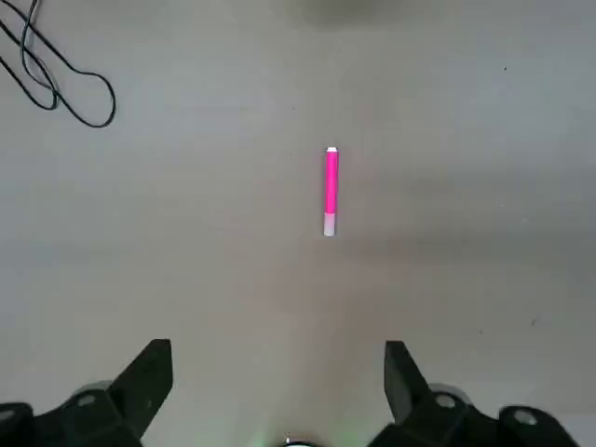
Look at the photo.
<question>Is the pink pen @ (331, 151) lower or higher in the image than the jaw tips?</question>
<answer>Higher.</answer>
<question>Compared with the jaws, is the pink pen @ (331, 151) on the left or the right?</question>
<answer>Right.</answer>
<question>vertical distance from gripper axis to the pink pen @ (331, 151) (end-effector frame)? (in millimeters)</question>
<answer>115 mm up.</answer>
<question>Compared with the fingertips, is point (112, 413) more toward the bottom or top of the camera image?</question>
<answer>Bottom.</answer>
